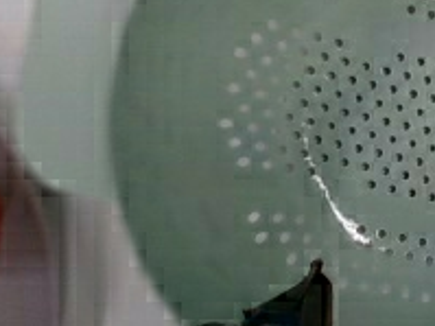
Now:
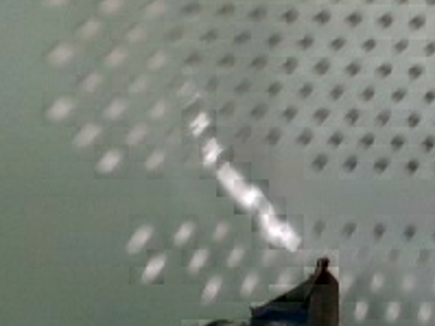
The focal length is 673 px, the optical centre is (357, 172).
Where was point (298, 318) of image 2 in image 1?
on the gripper
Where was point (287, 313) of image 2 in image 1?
on the gripper
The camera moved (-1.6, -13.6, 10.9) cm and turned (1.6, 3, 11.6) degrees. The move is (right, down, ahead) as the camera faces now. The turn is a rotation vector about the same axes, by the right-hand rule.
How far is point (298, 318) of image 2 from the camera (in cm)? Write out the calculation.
Same point in image 1: it moves with the camera, so can't triangulate
Estimated depth ≈ 13.0 cm
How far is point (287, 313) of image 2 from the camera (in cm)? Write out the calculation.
Same point in image 1: it moves with the camera, so can't triangulate
Estimated depth ≈ 13.3 cm
